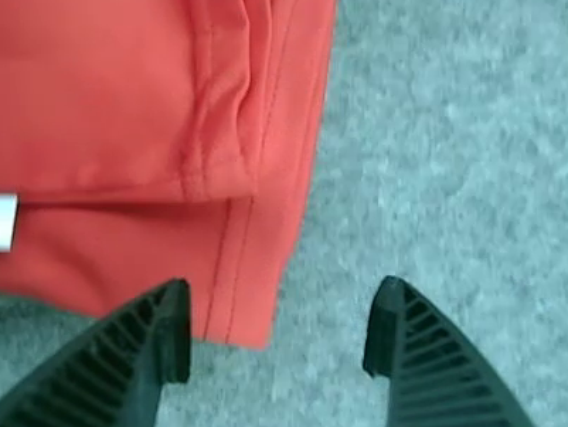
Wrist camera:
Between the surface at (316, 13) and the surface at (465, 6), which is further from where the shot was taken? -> surface at (465, 6)
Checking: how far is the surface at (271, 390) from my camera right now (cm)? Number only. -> 19.3
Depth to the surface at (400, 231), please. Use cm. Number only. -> 20.0
